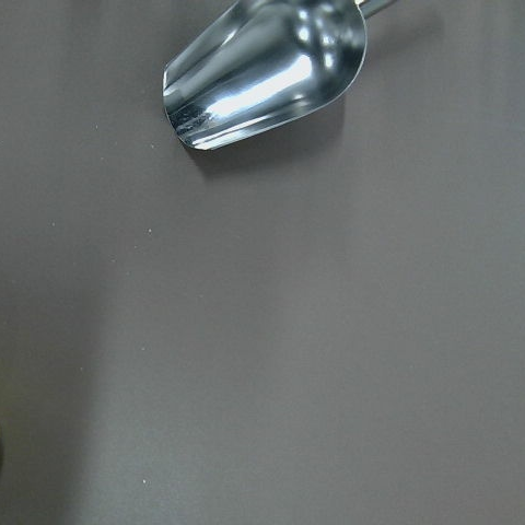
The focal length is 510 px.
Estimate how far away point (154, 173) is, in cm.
37.7
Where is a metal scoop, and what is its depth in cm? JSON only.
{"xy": [271, 77], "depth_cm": 36.2}
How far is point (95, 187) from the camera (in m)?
0.37
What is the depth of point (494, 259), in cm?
38.6
